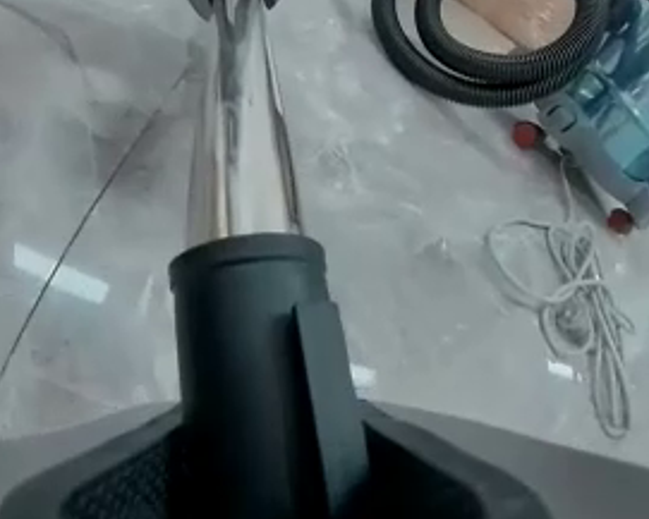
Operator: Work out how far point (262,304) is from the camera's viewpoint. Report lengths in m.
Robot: 0.087 m
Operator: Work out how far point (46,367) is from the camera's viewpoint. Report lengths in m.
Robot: 0.139 m
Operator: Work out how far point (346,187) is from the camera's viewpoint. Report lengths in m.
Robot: 0.296 m
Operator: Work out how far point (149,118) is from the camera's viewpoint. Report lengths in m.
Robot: 0.230 m
